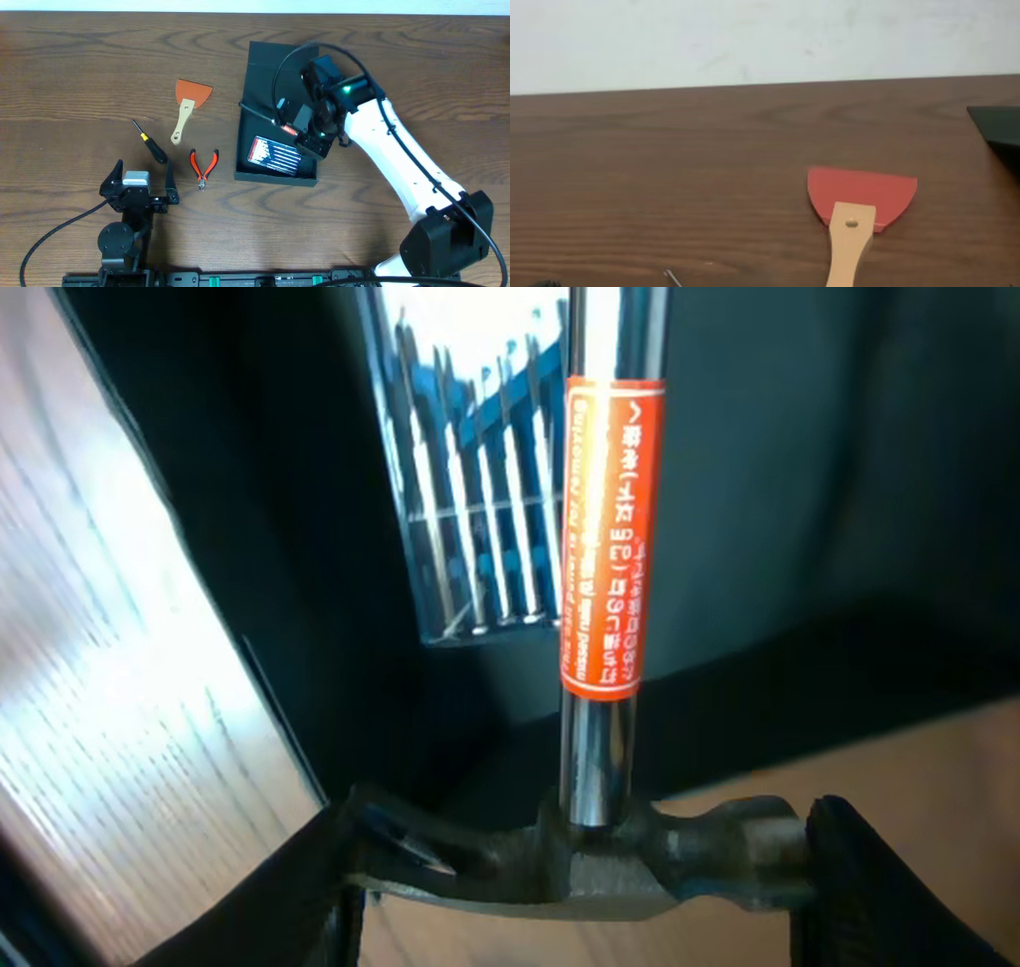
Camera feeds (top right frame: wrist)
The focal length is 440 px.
The camera's distance to the scraper at (848, 249) comes out to 31.0cm.
The spot at pixel (550, 267) lies at roughly 34.1cm from the camera.
Of the spot at pixel (581, 136) and the spot at pixel (751, 270), the camera is farther from the spot at pixel (581, 136).
